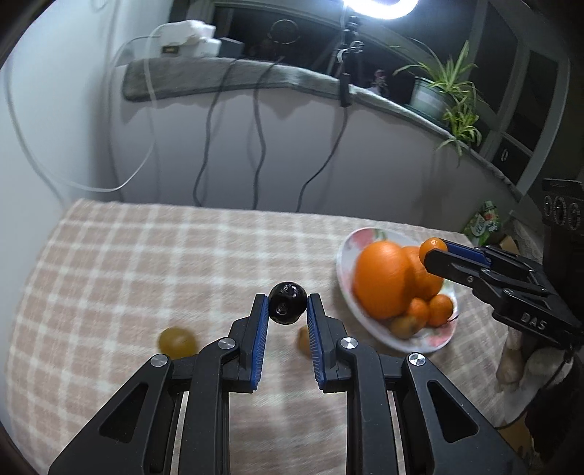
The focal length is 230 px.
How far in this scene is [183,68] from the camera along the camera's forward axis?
266 millimetres

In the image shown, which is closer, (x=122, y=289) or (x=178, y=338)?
(x=178, y=338)

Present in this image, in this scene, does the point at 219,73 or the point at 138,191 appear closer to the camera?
the point at 219,73

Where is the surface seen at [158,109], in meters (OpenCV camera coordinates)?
(-0.240, -0.248, 0.311)

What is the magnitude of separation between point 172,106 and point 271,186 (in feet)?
0.911

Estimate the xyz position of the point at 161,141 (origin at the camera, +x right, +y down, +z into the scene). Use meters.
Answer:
(-0.250, -0.201, 0.361)

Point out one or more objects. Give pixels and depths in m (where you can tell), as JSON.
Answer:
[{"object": "yellow-green fruit", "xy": [176, 341], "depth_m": 0.143}, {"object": "potted plant", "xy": [438, 95], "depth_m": 0.396}, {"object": "small brownish fruit", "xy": [303, 340], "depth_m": 0.178}, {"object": "pink-and-white checked cloth", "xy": [146, 263], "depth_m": 0.205}, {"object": "green carton", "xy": [485, 223]}, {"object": "bowl", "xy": [345, 256], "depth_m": 0.243}]

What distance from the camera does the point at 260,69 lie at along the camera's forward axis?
0.979ft

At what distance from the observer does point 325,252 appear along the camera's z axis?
0.282m

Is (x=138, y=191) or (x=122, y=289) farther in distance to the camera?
(x=138, y=191)

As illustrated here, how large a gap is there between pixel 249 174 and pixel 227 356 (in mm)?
435

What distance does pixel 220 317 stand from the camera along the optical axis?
0.191 m

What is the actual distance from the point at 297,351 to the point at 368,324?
0.067m

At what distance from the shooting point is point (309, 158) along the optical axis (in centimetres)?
45.4

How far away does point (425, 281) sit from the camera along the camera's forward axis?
0.689 ft

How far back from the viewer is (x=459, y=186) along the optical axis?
569 millimetres

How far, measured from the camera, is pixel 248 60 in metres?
0.288

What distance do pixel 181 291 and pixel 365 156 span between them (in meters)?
0.460
